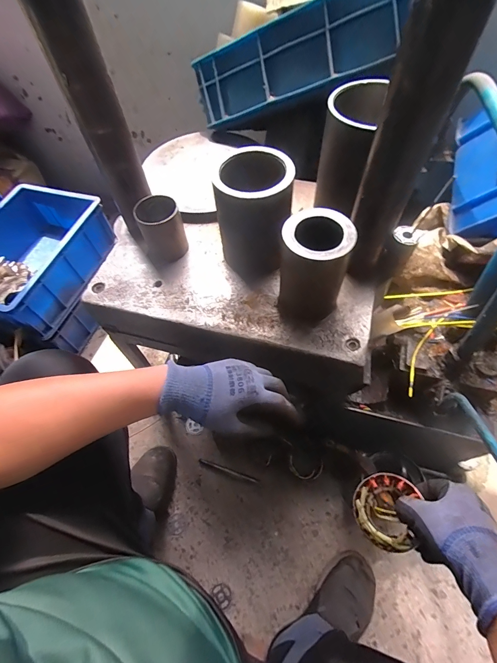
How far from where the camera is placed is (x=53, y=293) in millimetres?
851

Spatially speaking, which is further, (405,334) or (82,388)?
(405,334)

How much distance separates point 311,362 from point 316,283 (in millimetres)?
172

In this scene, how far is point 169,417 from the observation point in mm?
857

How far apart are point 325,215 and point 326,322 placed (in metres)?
0.156

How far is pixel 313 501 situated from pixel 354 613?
7.90 inches

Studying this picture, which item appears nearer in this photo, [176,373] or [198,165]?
[176,373]

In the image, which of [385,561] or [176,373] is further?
[385,561]

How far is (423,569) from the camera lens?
26.62 inches

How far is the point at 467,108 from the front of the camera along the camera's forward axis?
657 mm

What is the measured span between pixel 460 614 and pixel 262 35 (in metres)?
1.157

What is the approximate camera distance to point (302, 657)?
1.692ft

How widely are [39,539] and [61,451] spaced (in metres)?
0.111

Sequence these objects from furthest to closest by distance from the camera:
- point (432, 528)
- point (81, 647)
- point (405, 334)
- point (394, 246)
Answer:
point (405, 334), point (394, 246), point (432, 528), point (81, 647)

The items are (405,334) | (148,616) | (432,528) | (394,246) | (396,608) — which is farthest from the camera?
(396,608)

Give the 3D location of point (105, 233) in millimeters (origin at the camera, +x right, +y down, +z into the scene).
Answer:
(-405, -278, 913)

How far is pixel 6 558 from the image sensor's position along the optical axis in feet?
1.172

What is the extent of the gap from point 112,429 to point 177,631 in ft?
0.684

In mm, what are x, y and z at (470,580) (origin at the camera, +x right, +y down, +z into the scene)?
(207, 232, 299)

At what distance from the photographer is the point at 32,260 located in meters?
1.012

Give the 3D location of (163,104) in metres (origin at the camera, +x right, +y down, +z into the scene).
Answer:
(-0.261, -0.695, 0.984)

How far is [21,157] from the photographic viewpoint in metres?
1.154

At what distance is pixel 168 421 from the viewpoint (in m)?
0.856
